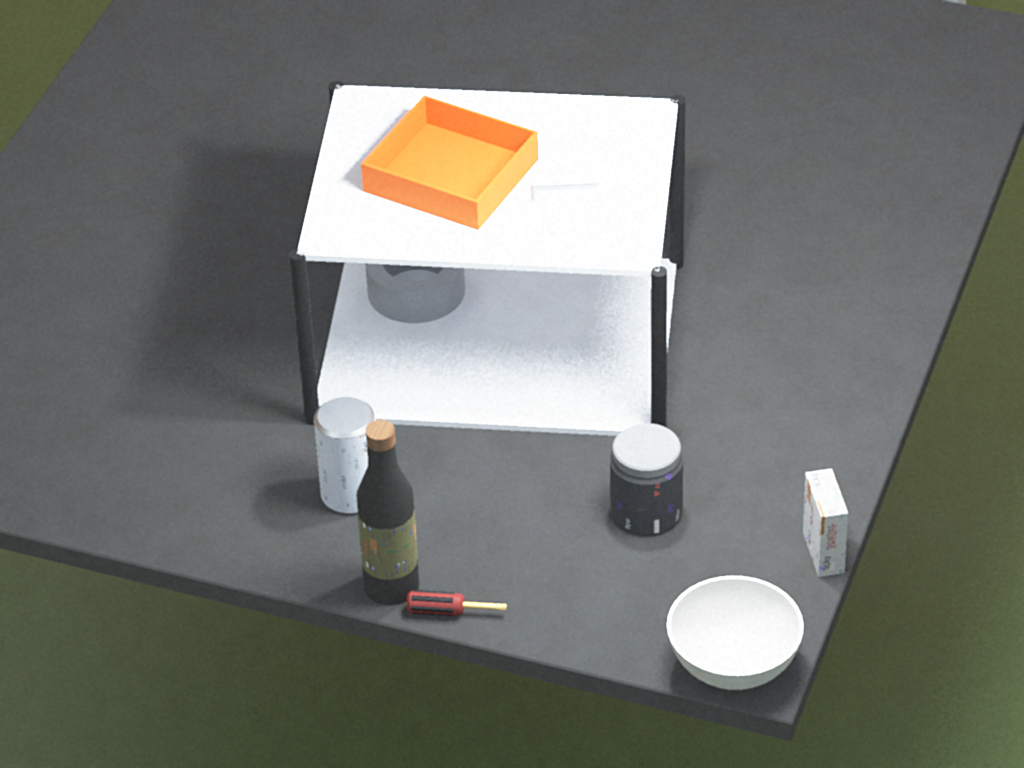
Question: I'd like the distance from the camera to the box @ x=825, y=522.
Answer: Roughly 3.53 meters.

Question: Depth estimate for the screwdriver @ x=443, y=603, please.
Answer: Roughly 3.54 meters.

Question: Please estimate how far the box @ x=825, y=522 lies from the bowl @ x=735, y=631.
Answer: Roughly 0.15 meters.

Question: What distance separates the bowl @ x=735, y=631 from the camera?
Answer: Roughly 3.52 meters.

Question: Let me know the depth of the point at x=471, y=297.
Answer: Roughly 3.92 meters.

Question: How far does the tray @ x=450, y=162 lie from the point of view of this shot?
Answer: Roughly 3.73 meters.

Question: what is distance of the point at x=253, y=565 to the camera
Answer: Roughly 3.62 meters.

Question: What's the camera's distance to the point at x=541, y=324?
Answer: Roughly 3.89 meters.

